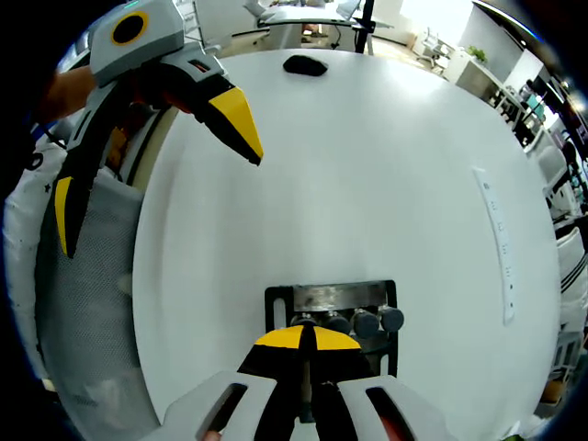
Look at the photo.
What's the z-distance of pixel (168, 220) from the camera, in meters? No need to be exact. 0.21 meters
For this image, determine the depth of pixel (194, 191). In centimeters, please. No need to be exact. 22 centimeters
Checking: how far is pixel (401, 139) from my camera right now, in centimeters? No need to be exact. 26 centimeters
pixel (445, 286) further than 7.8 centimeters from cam yes
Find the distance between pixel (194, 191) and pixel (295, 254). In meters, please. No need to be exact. 0.16 meters
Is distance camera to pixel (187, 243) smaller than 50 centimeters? yes
